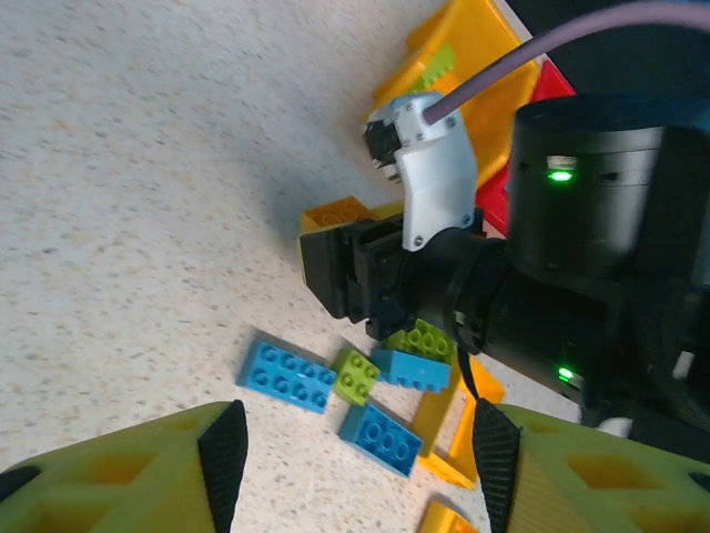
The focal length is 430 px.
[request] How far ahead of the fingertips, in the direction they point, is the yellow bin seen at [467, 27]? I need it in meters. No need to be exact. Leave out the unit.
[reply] 0.43
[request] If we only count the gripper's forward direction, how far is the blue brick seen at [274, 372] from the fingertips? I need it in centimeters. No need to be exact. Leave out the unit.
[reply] 16
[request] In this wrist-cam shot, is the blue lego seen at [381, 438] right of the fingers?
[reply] Yes.
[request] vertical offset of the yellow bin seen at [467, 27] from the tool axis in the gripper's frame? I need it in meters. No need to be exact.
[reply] up by 0.09
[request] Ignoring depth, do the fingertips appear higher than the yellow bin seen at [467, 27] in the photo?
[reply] No.
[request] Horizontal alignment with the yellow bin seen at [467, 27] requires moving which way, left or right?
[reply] right
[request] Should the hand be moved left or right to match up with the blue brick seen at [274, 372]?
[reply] left
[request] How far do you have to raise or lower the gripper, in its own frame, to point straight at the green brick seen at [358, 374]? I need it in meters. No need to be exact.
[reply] down by 0.15
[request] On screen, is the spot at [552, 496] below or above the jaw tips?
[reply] Below.
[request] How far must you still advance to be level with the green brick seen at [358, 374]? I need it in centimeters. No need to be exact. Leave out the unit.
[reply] 19
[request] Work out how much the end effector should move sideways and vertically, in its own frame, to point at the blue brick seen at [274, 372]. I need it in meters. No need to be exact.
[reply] left by 0.06 / down by 0.12
